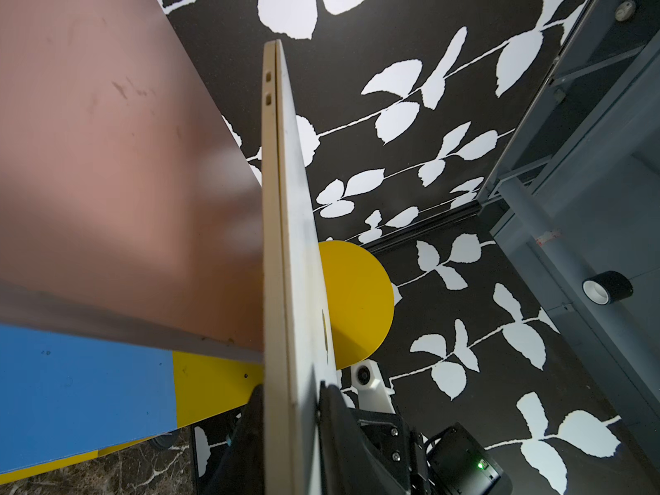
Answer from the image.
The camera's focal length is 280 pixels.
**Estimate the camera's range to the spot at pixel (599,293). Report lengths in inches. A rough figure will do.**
The camera is 78in from the spot at pixel (599,293).

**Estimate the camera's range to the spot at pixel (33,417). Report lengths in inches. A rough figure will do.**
The camera is 9in from the spot at pixel (33,417).

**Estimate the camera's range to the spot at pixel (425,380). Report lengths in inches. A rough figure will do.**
The camera is 29in from the spot at pixel (425,380).

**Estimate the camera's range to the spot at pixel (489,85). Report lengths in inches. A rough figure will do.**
The camera is 20in from the spot at pixel (489,85).

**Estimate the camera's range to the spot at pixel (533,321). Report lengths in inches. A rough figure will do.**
The camera is 30in from the spot at pixel (533,321).

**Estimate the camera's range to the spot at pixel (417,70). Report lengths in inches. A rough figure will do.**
The camera is 16in from the spot at pixel (417,70).

